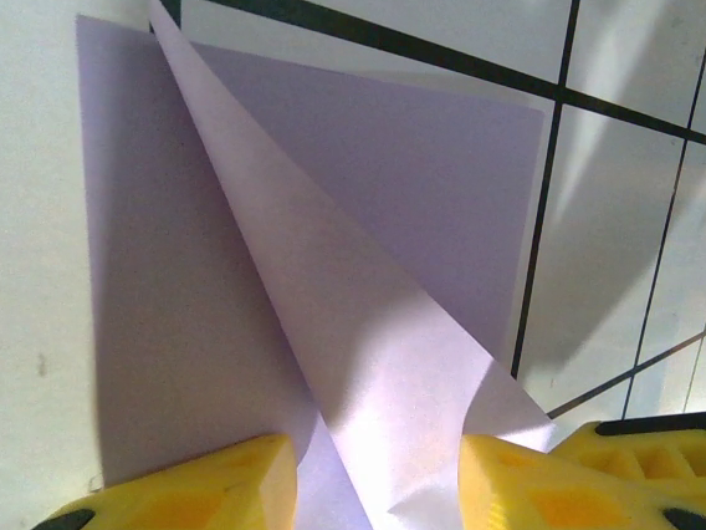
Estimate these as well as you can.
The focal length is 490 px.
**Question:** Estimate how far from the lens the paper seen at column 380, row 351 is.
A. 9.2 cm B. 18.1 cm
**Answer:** A. 9.2 cm

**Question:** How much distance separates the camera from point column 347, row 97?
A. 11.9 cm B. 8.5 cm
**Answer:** B. 8.5 cm

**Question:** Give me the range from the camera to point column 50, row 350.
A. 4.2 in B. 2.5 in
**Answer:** B. 2.5 in

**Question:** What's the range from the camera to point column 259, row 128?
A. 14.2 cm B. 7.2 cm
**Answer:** B. 7.2 cm

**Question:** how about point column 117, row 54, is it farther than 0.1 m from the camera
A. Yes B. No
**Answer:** B. No

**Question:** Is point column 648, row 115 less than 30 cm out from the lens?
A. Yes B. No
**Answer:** A. Yes

